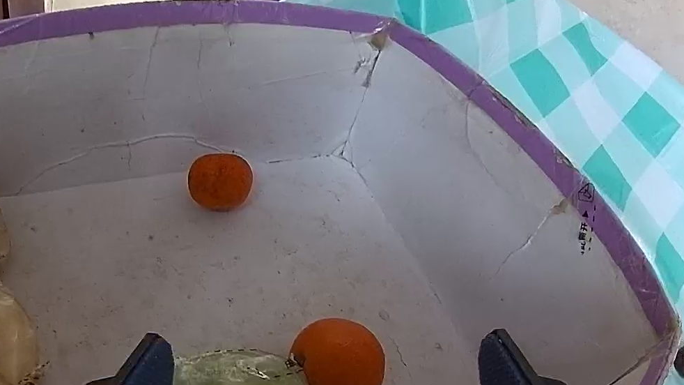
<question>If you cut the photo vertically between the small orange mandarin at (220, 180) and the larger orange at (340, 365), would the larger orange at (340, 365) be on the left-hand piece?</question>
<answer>no</answer>
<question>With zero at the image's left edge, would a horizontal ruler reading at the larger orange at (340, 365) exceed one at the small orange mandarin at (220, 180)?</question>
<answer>yes</answer>
